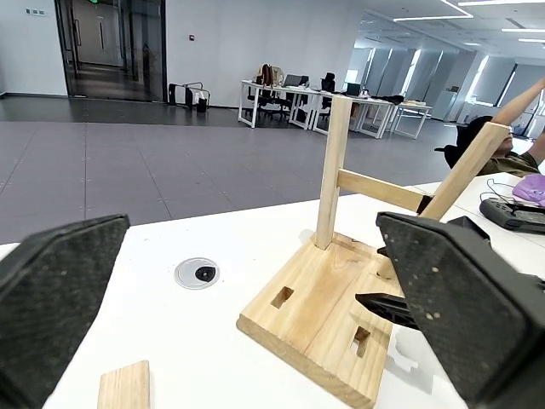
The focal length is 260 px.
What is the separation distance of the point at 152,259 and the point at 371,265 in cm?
31.6

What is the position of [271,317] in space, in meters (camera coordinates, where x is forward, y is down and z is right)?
(0.278, 0.112, 0.002)

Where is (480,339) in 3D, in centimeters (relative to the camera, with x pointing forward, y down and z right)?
(5.3, 2.6, 4.4)

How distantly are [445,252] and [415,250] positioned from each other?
0.039 feet

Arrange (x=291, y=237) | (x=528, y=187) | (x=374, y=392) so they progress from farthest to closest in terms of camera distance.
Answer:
1. (x=528, y=187)
2. (x=291, y=237)
3. (x=374, y=392)

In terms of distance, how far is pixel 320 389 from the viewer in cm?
23.7

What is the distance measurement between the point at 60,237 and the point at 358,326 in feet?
0.947

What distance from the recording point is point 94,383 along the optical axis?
0.216m

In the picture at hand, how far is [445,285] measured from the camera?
6.3cm

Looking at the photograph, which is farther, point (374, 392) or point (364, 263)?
point (364, 263)

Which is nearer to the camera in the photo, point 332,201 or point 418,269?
point 418,269

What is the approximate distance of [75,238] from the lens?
69 millimetres

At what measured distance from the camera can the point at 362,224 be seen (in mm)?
554

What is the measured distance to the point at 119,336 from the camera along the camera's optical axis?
25.7 cm

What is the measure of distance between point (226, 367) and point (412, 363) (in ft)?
0.643

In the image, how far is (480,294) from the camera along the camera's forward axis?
53mm

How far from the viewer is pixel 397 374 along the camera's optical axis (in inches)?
10.30

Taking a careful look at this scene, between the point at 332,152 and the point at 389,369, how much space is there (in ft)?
0.830

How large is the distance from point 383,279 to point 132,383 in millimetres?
311

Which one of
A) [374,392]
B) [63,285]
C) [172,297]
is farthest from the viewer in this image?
[172,297]

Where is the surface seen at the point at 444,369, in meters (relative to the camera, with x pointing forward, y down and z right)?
(0.065, 0.039, 0.044)

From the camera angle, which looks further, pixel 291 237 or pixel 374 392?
pixel 291 237

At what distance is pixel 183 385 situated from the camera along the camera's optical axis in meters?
0.226
